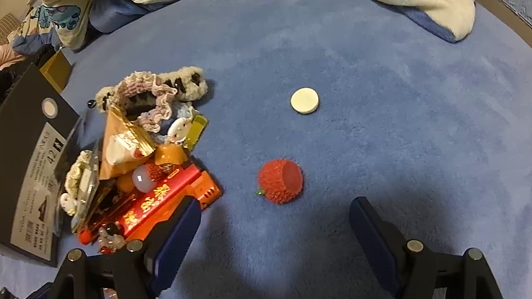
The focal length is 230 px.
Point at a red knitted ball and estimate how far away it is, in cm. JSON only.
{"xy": [279, 177], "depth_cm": 12.2}
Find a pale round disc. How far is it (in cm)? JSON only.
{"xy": [304, 100], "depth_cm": 15.7}
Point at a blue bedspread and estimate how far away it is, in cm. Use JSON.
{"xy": [458, 140], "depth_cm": 11.5}
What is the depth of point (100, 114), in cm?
24.3
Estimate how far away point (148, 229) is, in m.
0.125
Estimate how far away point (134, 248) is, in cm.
6.8
